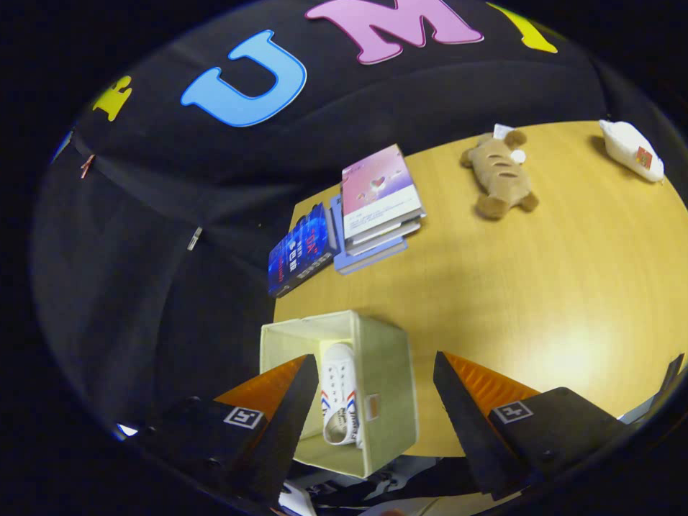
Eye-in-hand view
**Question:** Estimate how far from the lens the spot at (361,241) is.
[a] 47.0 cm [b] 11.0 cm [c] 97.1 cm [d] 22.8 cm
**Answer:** a

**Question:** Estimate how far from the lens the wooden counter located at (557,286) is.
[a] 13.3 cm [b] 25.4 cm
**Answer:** b

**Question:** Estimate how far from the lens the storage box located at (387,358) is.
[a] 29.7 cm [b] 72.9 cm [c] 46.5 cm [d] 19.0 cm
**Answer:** a

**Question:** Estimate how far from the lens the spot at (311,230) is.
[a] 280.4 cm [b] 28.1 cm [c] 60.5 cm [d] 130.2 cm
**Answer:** c

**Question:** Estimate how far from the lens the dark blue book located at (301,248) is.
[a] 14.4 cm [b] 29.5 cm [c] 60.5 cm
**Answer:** c

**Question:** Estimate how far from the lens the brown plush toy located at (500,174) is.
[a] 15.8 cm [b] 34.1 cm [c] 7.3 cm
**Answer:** b

